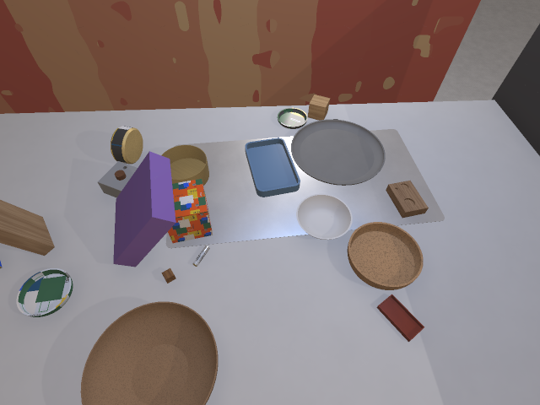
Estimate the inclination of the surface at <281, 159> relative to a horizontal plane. 0°
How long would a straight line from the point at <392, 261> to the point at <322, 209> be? 174 mm
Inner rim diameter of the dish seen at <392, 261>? 131 mm
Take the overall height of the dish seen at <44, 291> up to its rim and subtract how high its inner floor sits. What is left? 12 mm
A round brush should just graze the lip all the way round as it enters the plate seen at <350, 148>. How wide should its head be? 223 mm
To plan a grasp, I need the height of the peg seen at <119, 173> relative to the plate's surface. 11 mm
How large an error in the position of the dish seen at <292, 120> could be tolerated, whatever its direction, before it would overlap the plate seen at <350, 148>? 12 mm
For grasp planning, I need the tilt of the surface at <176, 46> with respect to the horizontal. 90°
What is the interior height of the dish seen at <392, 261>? 23 mm
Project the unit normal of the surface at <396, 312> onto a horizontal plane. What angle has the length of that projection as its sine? 0°
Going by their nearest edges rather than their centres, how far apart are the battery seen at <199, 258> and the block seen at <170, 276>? 39 mm
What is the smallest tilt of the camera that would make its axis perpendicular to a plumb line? 52°
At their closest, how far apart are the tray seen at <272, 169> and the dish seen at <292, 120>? 59 mm
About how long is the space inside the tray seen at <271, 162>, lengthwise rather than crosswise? 155 mm
